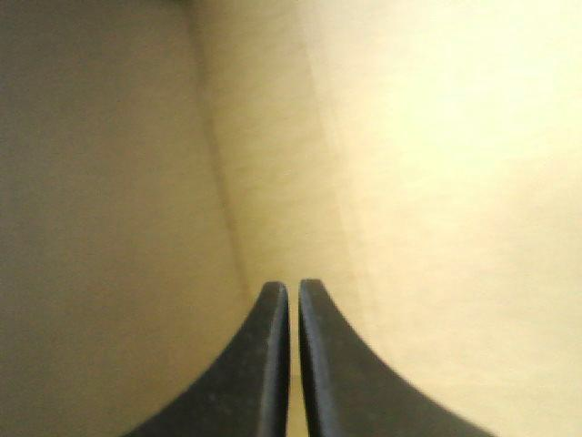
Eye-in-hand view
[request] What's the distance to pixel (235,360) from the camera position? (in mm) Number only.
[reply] 80
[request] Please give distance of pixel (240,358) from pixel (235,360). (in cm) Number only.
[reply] 0.1
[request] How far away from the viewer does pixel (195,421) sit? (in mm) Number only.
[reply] 62
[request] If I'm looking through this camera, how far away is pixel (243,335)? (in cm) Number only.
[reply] 8.9
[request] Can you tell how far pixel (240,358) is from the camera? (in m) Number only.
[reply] 0.080
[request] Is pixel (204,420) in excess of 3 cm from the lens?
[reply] yep
